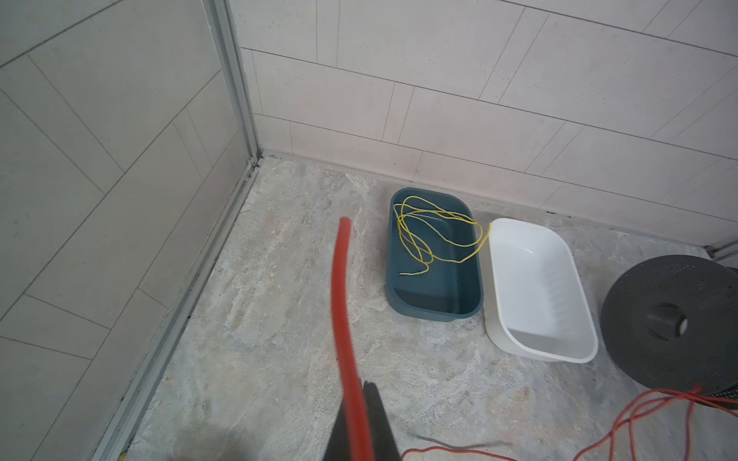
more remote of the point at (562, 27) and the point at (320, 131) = the point at (320, 131)
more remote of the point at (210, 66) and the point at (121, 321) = the point at (210, 66)
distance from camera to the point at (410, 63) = 45.3 centimetres
